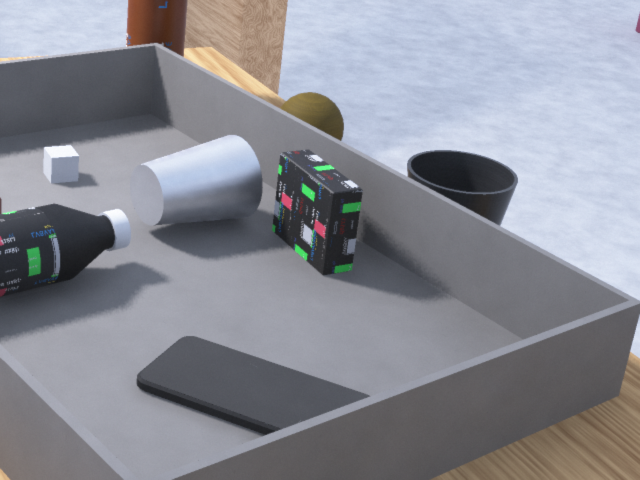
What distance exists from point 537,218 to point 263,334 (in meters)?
1.89

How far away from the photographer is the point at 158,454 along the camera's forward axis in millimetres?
744

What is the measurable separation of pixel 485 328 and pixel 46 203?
1.255 ft

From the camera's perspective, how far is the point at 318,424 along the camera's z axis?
665 mm

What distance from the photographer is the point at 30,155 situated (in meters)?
1.13

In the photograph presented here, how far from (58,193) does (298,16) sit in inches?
116.48

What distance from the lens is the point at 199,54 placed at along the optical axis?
1.47 m

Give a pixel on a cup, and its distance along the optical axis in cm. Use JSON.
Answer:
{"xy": [199, 184], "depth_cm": 99.2}

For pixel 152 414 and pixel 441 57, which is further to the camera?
pixel 441 57

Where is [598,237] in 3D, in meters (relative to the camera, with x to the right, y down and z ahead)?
(0.593, -0.005, 2.645)

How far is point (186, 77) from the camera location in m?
1.20

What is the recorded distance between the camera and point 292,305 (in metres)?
0.93

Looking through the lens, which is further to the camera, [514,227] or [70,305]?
[514,227]

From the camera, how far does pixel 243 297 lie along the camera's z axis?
3.062 feet

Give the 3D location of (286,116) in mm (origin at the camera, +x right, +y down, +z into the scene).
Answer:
(-29, -108, 1090)

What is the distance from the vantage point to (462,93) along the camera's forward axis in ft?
11.24

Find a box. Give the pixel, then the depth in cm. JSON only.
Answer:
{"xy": [316, 211], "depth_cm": 97.4}

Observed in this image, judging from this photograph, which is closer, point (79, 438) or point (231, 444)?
point (79, 438)

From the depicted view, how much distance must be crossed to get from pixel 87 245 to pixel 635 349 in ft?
4.97
